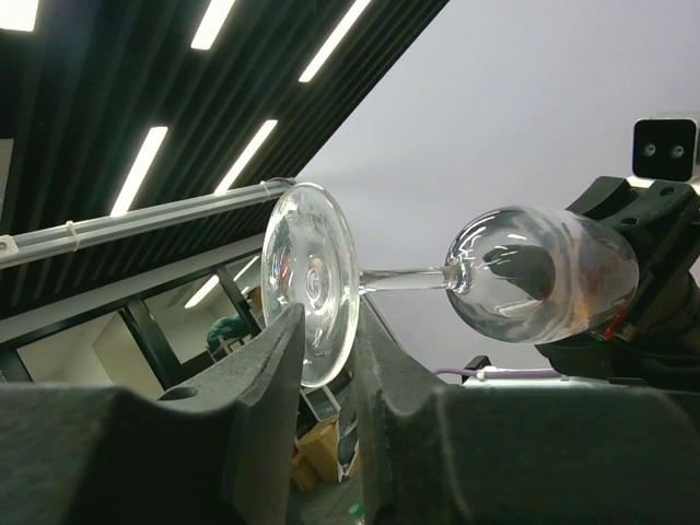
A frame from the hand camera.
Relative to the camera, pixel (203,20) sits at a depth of 1.91 metres.
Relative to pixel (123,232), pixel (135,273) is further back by 3.46 metres.
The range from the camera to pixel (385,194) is 0.88 metres.
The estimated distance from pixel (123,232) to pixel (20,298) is 3.61 metres.
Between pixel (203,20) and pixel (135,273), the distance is 2.94 metres.
